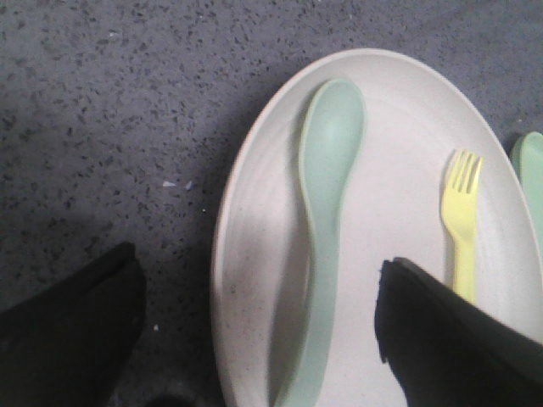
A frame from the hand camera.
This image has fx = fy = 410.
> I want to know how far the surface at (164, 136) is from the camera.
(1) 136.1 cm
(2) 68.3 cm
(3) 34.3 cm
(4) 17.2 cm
4
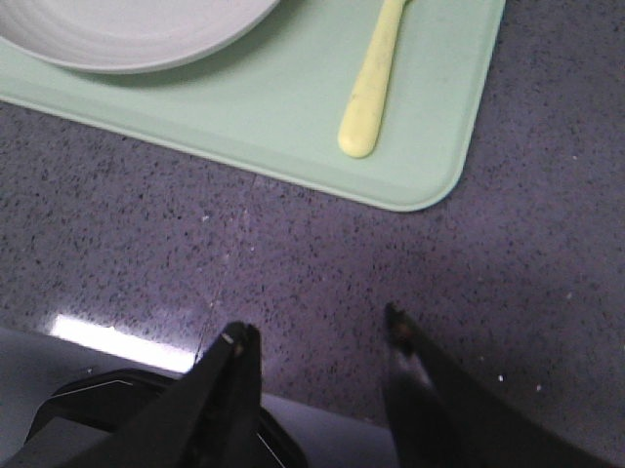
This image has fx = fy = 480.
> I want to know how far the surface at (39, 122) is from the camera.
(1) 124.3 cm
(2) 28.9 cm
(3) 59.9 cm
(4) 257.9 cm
2
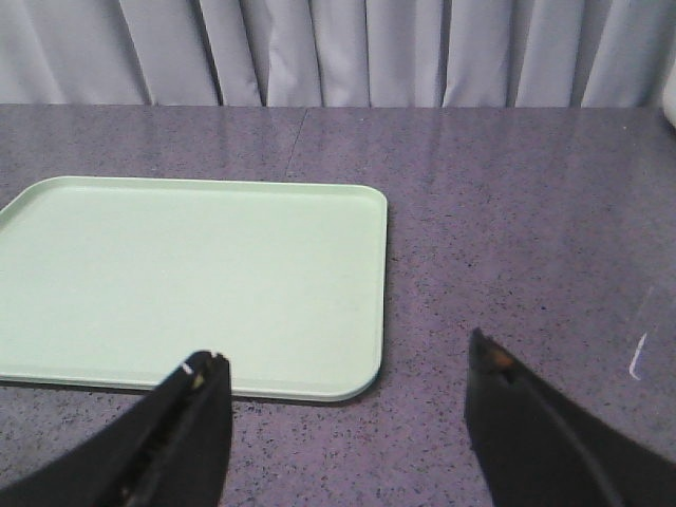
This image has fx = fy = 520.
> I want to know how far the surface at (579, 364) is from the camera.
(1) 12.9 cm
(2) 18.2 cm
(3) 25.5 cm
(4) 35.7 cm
4
